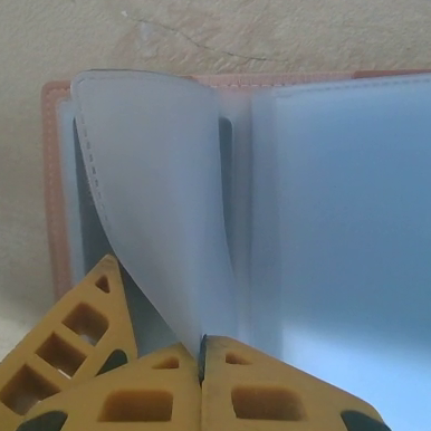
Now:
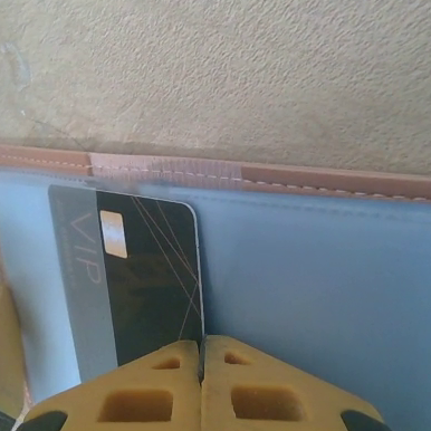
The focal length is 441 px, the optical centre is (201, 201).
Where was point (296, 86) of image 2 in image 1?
out of view
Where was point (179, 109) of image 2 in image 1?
[306, 0]
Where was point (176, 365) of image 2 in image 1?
on the gripper
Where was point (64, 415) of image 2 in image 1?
on the gripper
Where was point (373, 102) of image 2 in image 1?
out of view
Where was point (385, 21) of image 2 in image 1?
out of view
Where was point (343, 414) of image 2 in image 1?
on the gripper
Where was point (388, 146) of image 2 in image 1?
out of view
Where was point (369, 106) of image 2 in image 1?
out of view
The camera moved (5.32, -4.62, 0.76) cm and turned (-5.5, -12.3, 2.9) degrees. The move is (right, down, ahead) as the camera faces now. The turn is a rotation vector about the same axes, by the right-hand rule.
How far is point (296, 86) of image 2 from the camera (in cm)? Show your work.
Same point in image 1: out of view, so can't triangulate
Depth ≈ 7.9 cm
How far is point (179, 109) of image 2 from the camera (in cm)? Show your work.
Same point in image 1: (306, 0)
Lens distortion: small
Corrected for the turn = (306, 0) rotated by (5.5, 12.3, -2.9) degrees = (409, -81)
Shift in x = 409 − 179 = 230 px
Pixels from centre = 409 − 201 = 208 px
Depth = (focal length × move right − pixels from centre × move ahead) ÷ shift = (441 × 5.32 − 208 × 0.76) ÷ 230 = (2346.12 − 158.08) ÷ 230 = 2188.04 ÷ 230 = 9.5 cm
